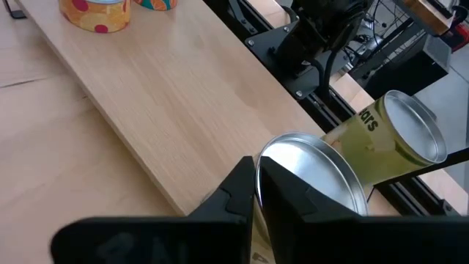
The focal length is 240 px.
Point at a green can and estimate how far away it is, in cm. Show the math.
Pixel: (388, 141)
Edges: (364, 109), (407, 172)
Apparent size = sqrt((407 - 364)^2 + (172 - 109)^2) = 76 px
Physical size: about 6.1 cm
Depth = focal length * physical size / apparent size = 240 * 6.1 / 76 = 19.3 cm
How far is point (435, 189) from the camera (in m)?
0.408
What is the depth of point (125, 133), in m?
0.191
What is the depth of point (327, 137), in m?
0.242
